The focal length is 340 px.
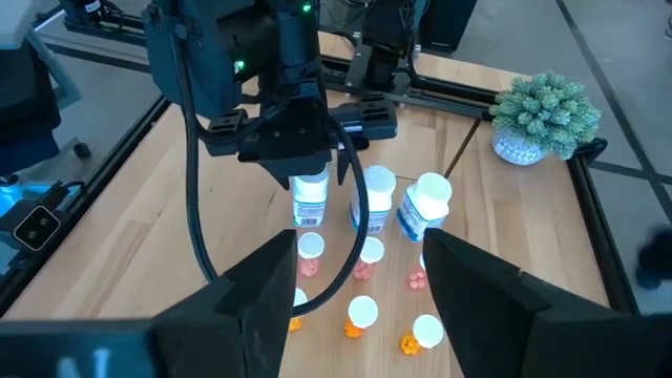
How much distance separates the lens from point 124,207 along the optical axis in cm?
46.5

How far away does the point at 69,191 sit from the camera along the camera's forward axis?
450 millimetres

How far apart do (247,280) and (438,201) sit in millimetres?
326

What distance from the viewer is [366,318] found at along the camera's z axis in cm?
30.4

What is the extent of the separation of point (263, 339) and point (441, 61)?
2.688 ft

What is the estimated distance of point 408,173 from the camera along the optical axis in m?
0.558

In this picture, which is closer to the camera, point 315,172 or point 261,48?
point 261,48

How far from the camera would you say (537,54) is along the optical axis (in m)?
2.640

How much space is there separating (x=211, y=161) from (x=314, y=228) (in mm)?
219

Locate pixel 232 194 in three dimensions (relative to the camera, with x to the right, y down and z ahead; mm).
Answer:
(-152, 11, 496)

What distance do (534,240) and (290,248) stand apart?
0.519 m

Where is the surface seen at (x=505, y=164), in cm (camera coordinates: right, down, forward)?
(30.0, -4.0, 59.1)

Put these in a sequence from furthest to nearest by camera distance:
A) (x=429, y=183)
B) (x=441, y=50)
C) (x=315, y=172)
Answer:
(x=441, y=50) > (x=429, y=183) > (x=315, y=172)

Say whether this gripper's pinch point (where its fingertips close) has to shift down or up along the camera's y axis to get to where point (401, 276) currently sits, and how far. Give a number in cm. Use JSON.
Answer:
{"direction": "down", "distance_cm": 8.7}

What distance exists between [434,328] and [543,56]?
9.923 ft

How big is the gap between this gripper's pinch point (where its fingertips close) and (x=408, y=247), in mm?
326

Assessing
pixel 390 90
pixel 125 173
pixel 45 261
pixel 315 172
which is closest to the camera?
pixel 315 172

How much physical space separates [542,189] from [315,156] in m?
0.472

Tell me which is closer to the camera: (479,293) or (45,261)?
(479,293)

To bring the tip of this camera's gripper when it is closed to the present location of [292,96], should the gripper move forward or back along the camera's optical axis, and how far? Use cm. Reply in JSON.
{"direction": "forward", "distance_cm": 16.9}

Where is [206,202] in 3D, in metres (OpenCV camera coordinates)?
(-0.186, 0.021, 0.484)

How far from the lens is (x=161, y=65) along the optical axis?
0.682 ft

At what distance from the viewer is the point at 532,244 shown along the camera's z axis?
49.7 cm

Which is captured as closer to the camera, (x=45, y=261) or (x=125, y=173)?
(x=45, y=261)

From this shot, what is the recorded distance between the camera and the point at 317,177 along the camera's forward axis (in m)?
0.374

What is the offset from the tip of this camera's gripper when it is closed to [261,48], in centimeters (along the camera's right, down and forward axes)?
(-6.0, -11.1, 11.4)

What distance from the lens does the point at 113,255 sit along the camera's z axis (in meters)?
0.422
